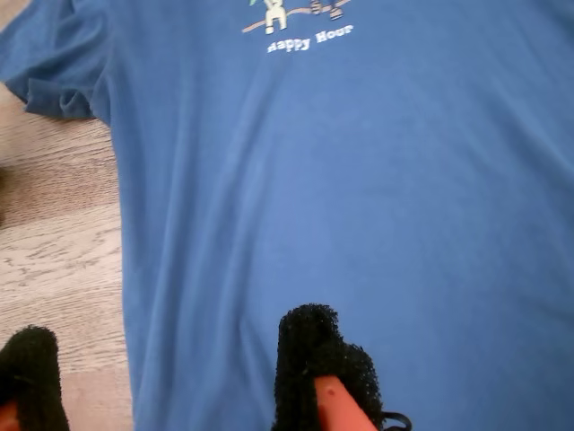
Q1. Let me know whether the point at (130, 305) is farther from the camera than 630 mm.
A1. No.

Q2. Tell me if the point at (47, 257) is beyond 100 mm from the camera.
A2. Yes.

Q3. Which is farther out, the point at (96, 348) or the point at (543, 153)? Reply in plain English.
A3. Looking at the point at (96, 348) and the point at (543, 153), the one further back is the point at (96, 348).

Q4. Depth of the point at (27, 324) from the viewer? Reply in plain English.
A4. In this image, the depth of the point at (27, 324) is roughly 284 mm.

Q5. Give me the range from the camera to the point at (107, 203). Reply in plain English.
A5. The camera sees the point at (107, 203) at a depth of 291 mm.

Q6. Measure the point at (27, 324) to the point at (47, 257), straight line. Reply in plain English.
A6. The actual distance between the point at (27, 324) and the point at (47, 257) is close to 64 mm.

